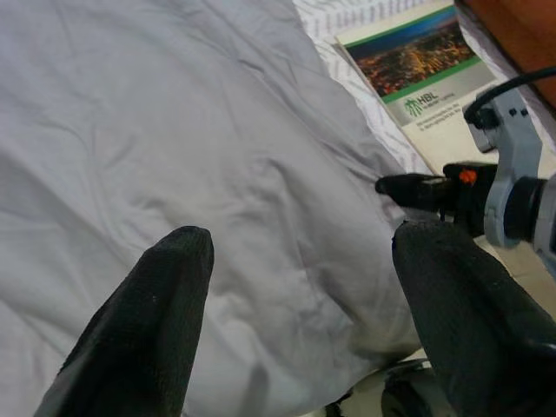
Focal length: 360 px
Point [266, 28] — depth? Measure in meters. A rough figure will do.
Roughly 0.36 m.
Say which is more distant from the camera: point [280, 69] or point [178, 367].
Point [280, 69].
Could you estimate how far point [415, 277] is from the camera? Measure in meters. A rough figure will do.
Roughly 0.09 m.
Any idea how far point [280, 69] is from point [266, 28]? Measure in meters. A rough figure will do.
Roughly 0.06 m.
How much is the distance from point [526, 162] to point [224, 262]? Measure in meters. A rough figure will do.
Roughly 0.21 m.
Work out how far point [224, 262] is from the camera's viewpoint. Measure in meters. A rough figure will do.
Roughly 0.23 m.
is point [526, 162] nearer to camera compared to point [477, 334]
No.
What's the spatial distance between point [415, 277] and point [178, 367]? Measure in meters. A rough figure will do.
Roughly 0.06 m.
